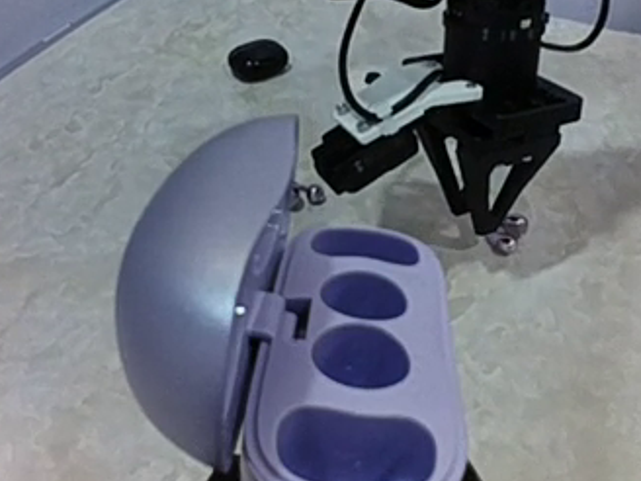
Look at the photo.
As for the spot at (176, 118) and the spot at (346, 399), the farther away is the spot at (176, 118).
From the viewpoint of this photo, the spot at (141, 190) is 491 mm away.
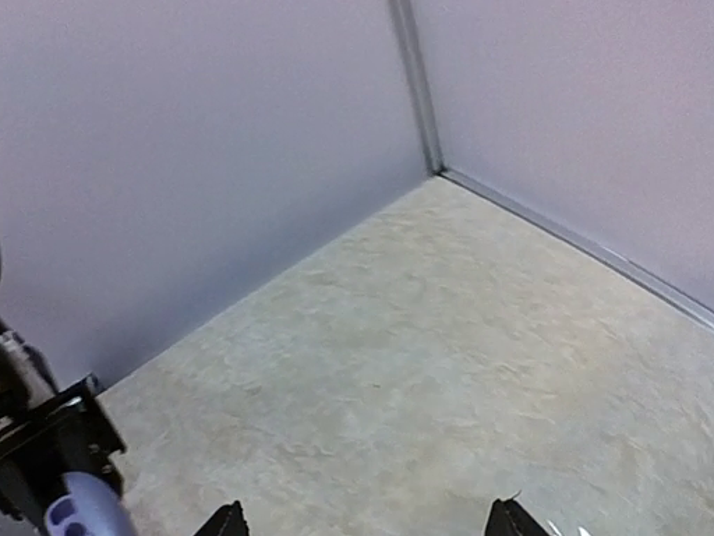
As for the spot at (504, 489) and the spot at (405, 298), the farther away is the spot at (405, 298).
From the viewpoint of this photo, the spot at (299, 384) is 585 mm away.
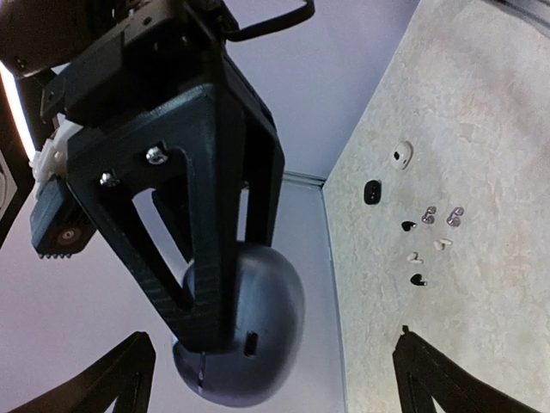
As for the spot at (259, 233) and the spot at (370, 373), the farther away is the spot at (370, 373).
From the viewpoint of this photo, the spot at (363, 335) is 565 mm away.
